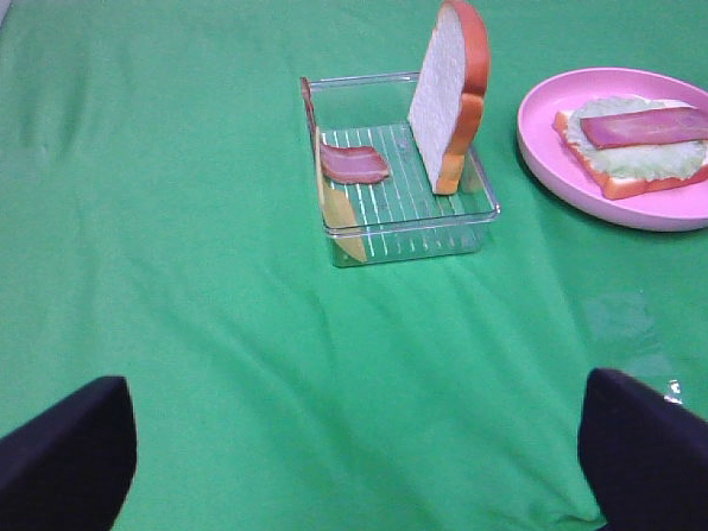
Along the tool axis, the crust near column 615, row 189 sits beyond the tool tip by 37.9 centimetres.
The lateral offset of the crust near column 615, row 189 from the gripper fingertips is 22.3 centimetres right.
